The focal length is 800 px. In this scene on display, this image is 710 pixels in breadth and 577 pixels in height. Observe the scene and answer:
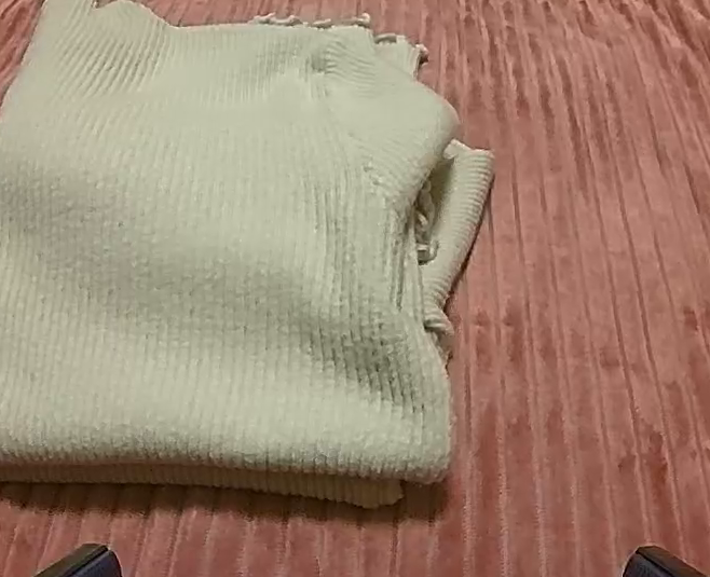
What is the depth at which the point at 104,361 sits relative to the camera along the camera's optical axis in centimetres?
27.5

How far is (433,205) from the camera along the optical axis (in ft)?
1.16

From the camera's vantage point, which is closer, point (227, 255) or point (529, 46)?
point (227, 255)

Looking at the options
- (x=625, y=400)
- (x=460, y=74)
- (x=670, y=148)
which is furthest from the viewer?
(x=460, y=74)

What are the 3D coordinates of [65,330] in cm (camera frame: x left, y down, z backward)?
(10.6, 1.4, -28.2)

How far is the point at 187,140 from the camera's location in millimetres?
326

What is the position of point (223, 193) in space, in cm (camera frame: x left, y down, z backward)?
(5.0, -3.7, -30.5)

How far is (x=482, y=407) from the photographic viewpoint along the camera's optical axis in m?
0.29

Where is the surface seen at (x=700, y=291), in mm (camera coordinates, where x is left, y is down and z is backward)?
(-150, -1, -328)

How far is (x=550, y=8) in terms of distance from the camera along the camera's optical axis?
47.4 cm

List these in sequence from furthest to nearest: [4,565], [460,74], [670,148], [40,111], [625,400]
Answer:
[460,74] → [670,148] → [40,111] → [625,400] → [4,565]

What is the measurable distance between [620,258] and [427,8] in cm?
22.5

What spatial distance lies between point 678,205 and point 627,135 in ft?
0.18

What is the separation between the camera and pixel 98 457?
10.38 inches

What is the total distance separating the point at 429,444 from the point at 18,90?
251mm

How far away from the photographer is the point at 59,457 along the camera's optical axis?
26.4 centimetres

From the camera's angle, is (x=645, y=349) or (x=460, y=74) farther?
(x=460, y=74)

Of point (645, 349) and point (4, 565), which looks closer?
point (4, 565)

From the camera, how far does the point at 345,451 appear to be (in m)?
0.26

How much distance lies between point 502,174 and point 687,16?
0.19 meters

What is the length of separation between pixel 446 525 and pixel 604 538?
0.06 m

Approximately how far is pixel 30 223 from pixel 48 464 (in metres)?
0.10

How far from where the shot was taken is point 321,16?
0.48 meters
